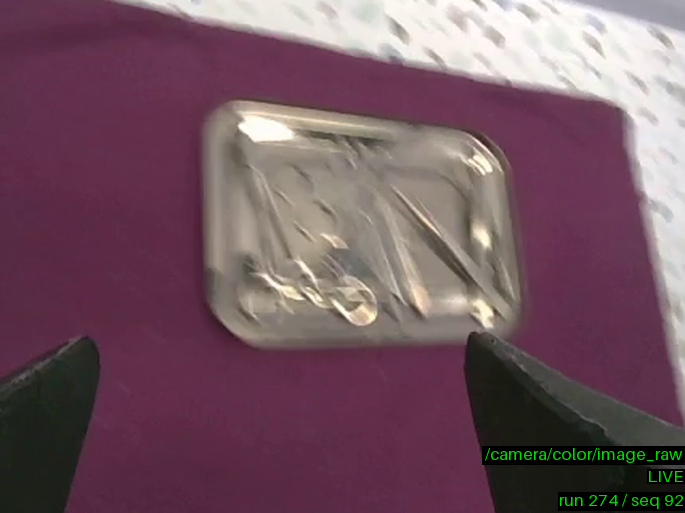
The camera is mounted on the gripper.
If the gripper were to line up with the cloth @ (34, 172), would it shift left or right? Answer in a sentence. The cloth @ (34, 172) is positioned to the gripper's left.
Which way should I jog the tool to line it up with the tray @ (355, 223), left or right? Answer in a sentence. Measured against the claw, the tray @ (355, 223) lies right.
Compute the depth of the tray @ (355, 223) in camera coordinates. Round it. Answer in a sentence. The distance from the camera to the tray @ (355, 223) is 44 cm.
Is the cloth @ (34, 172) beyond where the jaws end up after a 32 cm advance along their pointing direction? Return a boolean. False
